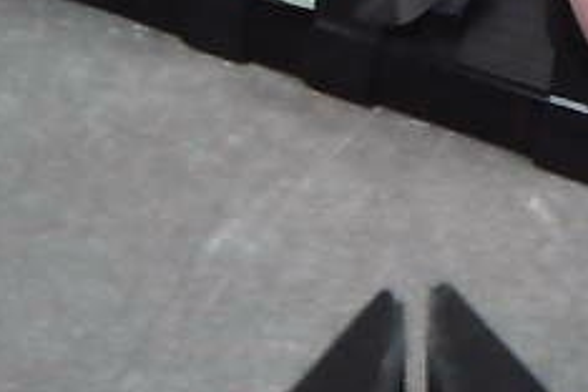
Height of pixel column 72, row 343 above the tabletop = 0.0 inches
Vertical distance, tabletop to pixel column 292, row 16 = 0.8 inches
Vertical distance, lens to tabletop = 8.2 inches
